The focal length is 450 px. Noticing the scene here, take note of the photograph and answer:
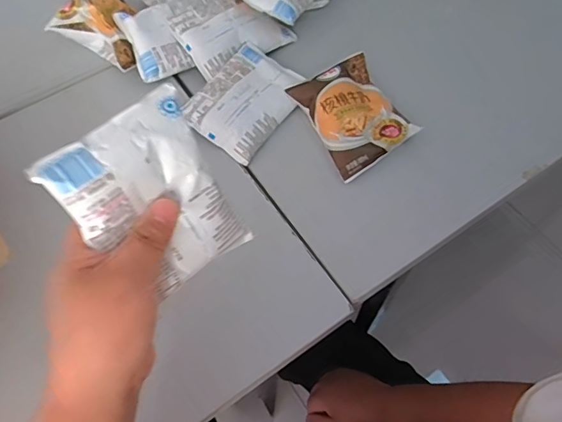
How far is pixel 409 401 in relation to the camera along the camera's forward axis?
53.5 cm

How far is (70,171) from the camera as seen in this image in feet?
0.820

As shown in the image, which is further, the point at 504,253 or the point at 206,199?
the point at 504,253

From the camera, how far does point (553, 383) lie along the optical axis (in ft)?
1.228

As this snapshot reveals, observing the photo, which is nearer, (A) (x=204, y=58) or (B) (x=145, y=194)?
(B) (x=145, y=194)

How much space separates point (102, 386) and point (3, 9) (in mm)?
605

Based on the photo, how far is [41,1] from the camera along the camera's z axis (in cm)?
62.7

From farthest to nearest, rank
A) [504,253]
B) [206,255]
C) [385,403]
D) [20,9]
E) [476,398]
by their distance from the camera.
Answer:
[504,253], [20,9], [385,403], [476,398], [206,255]

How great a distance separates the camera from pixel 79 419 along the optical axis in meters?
0.238

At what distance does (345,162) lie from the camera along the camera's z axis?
46.3cm

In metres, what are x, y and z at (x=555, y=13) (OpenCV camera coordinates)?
(0.625, -0.449, 1.030)

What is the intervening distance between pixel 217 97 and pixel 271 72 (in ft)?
0.237

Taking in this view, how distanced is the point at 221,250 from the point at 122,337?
90 millimetres

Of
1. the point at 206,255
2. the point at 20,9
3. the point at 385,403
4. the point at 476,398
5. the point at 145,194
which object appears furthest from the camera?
the point at 20,9

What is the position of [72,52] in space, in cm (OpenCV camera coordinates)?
(-27.5, -20.9, 59.5)

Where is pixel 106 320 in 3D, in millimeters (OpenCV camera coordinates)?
(-96, 60, 248)

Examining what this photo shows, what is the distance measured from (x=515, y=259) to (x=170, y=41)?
1641 mm

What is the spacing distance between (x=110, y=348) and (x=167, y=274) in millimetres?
61

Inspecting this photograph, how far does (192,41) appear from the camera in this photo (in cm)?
52.6

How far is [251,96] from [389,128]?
152mm

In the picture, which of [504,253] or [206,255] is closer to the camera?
[206,255]

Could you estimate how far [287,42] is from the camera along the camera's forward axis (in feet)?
1.832

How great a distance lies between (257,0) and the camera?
525 mm
